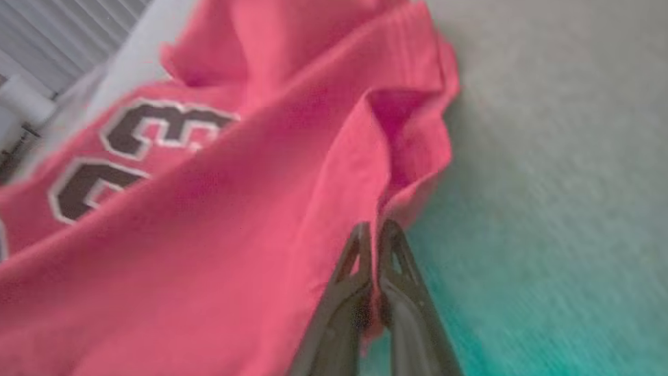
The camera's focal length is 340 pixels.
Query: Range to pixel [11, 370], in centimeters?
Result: 14 cm.
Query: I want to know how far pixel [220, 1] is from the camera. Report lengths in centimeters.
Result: 21 cm.
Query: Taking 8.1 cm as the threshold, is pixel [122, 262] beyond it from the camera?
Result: Yes.
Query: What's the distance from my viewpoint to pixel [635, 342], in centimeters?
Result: 8 cm.
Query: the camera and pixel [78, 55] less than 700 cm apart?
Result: Yes.
